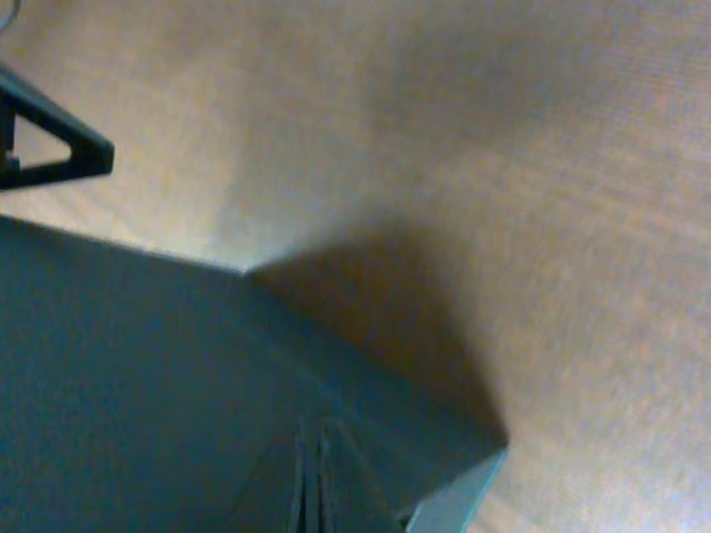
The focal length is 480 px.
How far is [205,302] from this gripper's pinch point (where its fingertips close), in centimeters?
12.8

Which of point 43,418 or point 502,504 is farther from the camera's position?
point 502,504

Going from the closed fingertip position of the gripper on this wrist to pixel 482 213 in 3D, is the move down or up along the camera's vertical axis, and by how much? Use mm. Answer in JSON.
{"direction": "up", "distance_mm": 62}

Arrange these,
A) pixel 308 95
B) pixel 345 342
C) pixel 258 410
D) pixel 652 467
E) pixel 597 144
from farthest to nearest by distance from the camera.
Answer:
1. pixel 308 95
2. pixel 345 342
3. pixel 597 144
4. pixel 652 467
5. pixel 258 410

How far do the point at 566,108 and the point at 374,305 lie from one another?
14.0cm

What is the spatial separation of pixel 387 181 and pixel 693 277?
15.3cm

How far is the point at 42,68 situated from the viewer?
557 millimetres

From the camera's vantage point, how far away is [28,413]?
0.298 ft

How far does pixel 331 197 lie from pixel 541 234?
127mm

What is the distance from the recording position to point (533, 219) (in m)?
0.242

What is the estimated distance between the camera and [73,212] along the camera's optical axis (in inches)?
18.69

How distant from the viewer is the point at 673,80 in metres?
0.219

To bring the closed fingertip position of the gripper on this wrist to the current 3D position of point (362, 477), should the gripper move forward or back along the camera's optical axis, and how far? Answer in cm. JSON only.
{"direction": "back", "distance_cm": 2.7}

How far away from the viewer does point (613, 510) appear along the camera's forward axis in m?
0.211

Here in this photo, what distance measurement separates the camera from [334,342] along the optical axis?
286 mm

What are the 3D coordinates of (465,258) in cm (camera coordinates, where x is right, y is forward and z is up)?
(5.7, 25.7, 0.4)

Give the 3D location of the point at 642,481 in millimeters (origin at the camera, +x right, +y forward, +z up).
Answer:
(117, 208, -88)

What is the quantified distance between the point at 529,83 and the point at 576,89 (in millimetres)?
23

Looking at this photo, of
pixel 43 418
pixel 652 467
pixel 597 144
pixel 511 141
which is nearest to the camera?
pixel 43 418

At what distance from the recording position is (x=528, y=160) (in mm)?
246

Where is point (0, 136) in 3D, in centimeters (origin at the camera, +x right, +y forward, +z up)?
(-16.6, 20.9, 6.1)

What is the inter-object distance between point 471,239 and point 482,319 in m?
0.042

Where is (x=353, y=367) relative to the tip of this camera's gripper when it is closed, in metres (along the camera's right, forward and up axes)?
(0.008, 0.142, -0.015)

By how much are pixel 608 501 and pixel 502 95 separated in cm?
19.6

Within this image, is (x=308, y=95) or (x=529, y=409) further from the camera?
(x=308, y=95)

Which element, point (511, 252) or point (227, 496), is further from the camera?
point (511, 252)

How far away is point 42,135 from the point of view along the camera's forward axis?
53.3 cm
